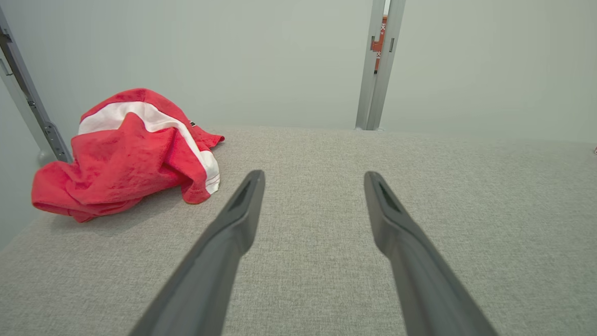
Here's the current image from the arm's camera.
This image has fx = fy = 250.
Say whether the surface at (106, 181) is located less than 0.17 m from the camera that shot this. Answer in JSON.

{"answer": false}

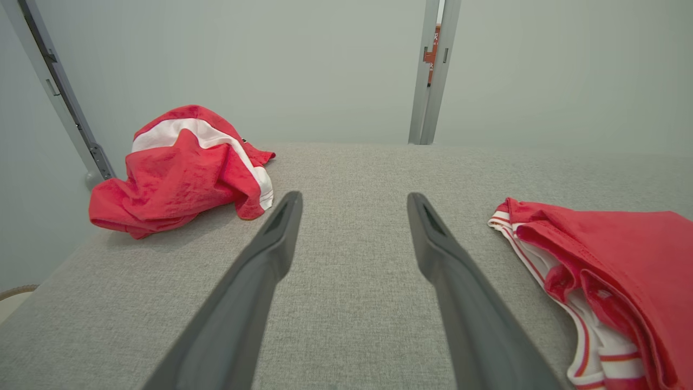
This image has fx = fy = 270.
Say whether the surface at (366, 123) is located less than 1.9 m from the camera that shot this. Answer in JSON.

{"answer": true}

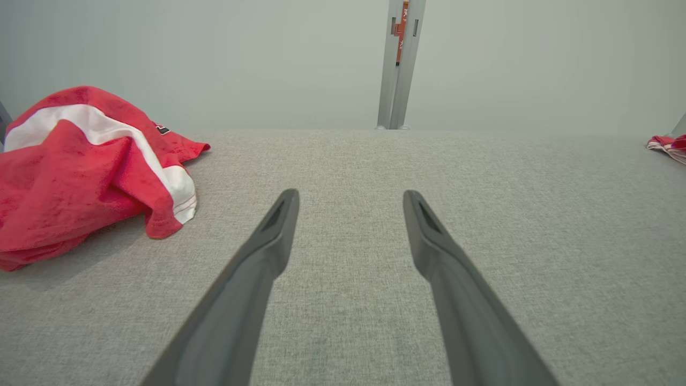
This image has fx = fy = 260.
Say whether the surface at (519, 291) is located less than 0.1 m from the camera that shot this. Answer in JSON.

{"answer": false}

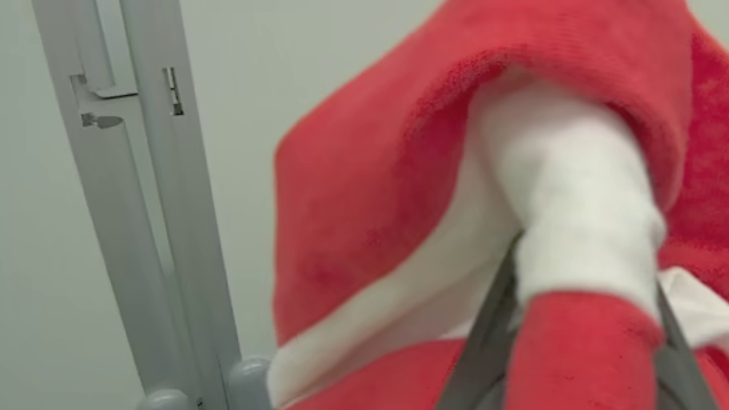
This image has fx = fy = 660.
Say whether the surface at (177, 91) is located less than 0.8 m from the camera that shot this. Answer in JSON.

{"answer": true}

